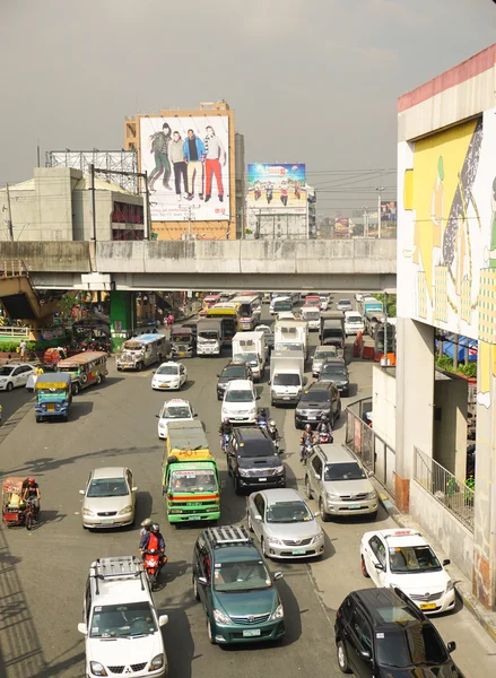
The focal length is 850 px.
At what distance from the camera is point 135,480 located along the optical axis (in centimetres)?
2506

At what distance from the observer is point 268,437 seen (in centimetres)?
2536

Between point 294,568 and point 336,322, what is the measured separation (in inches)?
1281

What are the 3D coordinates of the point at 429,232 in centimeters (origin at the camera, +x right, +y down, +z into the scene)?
(417, -245, 1944)

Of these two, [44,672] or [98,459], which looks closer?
[44,672]

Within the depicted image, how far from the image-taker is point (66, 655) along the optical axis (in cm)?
1390

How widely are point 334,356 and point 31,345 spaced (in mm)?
19253

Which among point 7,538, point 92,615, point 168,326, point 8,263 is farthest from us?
point 168,326

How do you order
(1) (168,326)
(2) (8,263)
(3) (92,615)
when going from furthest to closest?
1. (1) (168,326)
2. (2) (8,263)
3. (3) (92,615)

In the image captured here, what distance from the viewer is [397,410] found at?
2161 cm

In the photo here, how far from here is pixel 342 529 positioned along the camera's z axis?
2091 centimetres

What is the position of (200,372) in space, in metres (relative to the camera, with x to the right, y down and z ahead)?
(-2.56, 1.79, 45.62)

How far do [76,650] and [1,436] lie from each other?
59.9 feet

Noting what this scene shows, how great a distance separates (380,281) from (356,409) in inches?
458

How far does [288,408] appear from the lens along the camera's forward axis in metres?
36.6

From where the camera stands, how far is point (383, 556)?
53.3ft

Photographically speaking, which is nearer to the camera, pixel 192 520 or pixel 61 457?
pixel 192 520

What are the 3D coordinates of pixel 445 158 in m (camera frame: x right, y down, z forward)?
(4.30, -3.91, 18.41)

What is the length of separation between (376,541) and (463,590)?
1.86 m

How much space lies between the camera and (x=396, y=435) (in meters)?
21.9

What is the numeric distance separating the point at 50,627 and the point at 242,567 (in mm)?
3561

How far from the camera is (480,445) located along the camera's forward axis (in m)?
15.4
